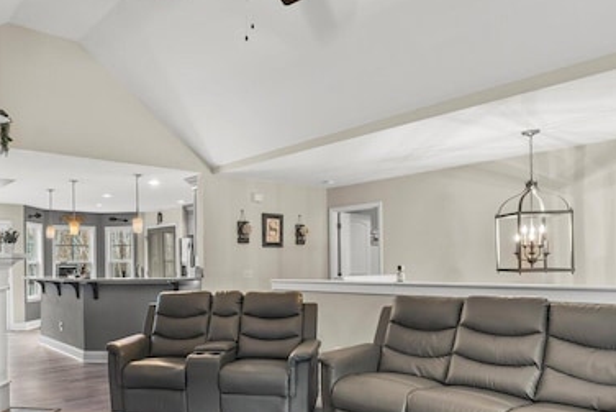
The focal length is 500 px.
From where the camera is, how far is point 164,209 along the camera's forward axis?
10.7m

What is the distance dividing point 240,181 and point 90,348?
2993 mm

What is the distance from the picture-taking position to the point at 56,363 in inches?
231

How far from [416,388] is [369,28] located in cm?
262

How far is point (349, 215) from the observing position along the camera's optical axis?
824 cm

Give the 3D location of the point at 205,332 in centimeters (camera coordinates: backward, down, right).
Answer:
(-432, 113, -92)

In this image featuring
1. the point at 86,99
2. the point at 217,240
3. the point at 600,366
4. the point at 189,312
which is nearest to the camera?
the point at 600,366

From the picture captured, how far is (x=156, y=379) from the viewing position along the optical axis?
12.2 feet

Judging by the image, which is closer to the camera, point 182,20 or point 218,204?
point 182,20

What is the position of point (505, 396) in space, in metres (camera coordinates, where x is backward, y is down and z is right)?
(-3.09, 1.14, 1.15)

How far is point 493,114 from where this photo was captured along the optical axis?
180 inches

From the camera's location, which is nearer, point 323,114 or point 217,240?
point 323,114

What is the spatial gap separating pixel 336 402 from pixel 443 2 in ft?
9.09

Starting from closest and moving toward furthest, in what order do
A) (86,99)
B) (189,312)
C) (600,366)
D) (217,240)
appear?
1. (600,366)
2. (189,312)
3. (86,99)
4. (217,240)

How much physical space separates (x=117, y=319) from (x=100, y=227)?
5.13 m

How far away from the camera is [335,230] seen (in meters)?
8.14

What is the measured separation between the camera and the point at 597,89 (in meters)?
4.07

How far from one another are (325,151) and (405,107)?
1209 mm

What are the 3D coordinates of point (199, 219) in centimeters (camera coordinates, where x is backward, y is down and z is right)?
(-648, 18, -145)

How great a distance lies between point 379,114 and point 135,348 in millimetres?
3036

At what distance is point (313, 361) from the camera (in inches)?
152

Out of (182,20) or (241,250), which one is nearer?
(182,20)

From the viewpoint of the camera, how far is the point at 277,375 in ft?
12.0
